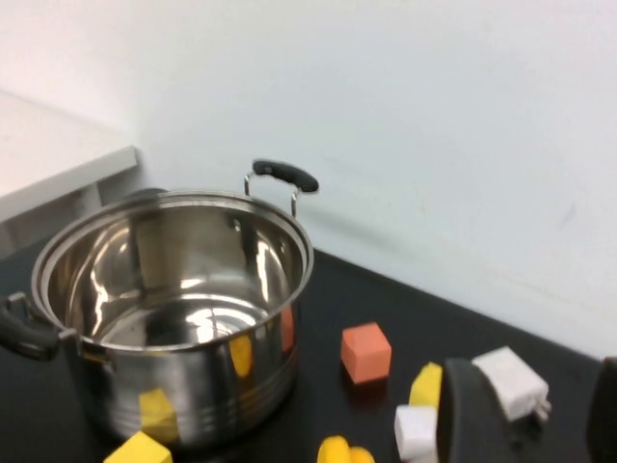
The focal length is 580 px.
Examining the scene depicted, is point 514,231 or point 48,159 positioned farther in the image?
point 48,159

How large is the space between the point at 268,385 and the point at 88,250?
0.207m

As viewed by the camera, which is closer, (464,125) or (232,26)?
(464,125)

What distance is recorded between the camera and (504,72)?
0.520m

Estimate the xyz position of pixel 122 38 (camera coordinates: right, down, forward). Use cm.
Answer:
(-25.0, -28.1, 80.3)

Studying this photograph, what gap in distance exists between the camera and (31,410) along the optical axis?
50.1cm

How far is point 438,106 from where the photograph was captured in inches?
22.48

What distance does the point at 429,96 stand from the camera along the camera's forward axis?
0.572 metres

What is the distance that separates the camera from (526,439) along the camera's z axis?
495 millimetres

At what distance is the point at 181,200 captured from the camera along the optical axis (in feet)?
1.900

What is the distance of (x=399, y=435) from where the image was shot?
0.470 meters

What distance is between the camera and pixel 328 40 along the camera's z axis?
0.610 metres

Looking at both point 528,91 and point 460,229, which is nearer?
point 528,91

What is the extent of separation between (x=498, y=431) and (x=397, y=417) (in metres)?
0.409

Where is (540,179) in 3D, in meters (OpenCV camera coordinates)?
(0.216, -0.060, 0.545)

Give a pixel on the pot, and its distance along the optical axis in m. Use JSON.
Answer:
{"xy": [174, 309], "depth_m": 0.605}

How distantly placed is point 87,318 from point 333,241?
1.021 ft

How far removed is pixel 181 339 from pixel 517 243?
34.6 centimetres
